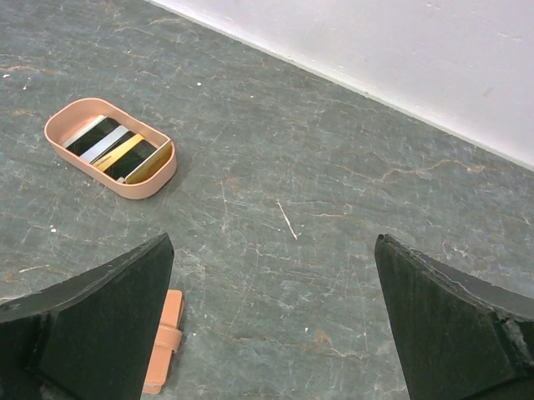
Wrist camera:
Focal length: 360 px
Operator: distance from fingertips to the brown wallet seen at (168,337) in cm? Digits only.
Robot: 30.6
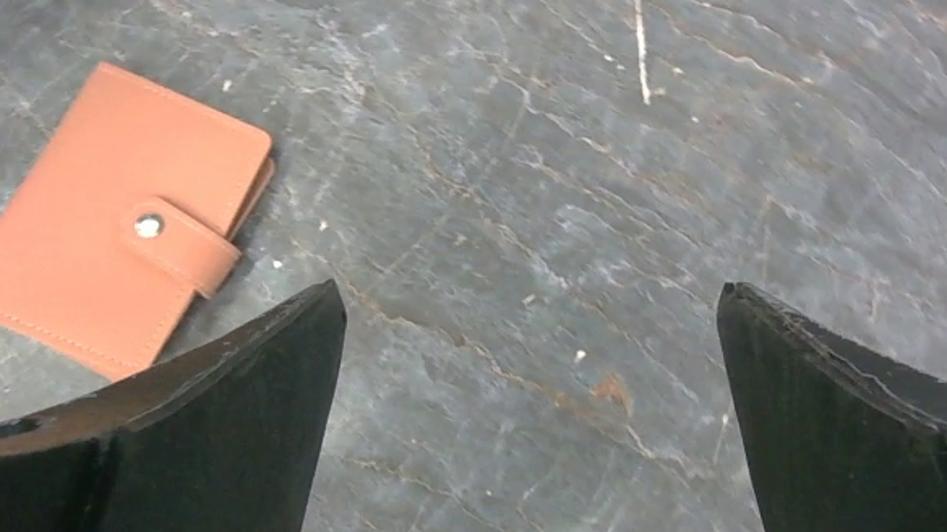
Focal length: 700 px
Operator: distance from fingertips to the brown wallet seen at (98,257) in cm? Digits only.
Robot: 19.6
